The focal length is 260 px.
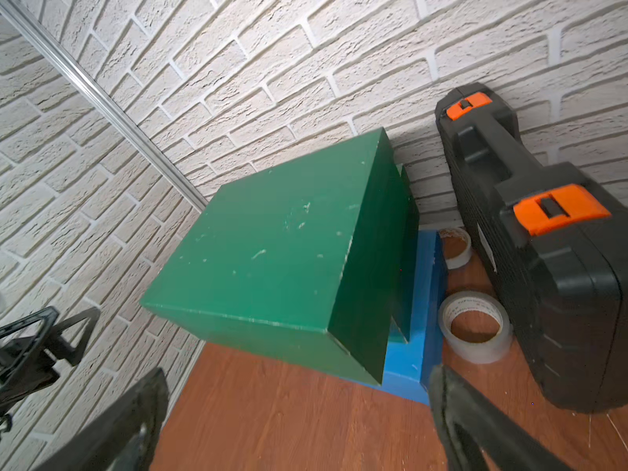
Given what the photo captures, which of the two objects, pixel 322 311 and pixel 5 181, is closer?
pixel 322 311

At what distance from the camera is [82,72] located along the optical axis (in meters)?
0.68

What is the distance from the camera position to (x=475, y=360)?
432 mm

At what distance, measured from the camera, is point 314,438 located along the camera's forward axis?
0.49m

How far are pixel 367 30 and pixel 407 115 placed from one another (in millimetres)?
150

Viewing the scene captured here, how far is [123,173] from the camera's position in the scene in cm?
76.2

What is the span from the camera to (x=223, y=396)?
0.66 meters

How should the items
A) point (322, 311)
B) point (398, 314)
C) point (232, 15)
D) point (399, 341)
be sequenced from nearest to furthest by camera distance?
point (322, 311) < point (398, 314) < point (399, 341) < point (232, 15)

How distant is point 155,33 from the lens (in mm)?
529

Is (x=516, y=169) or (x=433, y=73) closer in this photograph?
(x=516, y=169)

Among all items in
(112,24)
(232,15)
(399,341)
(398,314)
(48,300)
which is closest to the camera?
(398,314)

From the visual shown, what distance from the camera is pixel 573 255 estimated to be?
20.4 cm

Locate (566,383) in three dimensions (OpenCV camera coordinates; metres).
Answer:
(0.271, 0.148, 0.296)

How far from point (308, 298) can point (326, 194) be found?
0.401 feet

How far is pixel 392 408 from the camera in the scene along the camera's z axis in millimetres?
457

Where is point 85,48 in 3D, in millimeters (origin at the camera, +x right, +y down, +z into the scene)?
(-562, -427, 620)

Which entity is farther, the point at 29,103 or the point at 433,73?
the point at 29,103

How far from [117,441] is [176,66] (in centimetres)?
69.2

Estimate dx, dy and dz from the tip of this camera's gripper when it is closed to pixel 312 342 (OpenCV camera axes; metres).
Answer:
(0.001, 0.033, 0.126)

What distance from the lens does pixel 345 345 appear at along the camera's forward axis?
21.3 cm

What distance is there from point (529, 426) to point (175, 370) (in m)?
0.87

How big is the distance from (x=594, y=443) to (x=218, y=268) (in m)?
0.49

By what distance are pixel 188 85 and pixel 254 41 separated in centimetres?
22.5

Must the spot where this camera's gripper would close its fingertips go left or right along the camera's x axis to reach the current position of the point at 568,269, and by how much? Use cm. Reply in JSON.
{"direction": "right", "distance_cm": 19.0}

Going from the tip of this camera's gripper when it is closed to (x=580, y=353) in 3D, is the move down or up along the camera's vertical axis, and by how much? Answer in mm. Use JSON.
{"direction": "down", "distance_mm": 49}

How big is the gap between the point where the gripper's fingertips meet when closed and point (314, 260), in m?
0.15

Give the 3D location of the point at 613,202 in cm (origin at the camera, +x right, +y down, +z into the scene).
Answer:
(23.3, -2.4, 21.5)
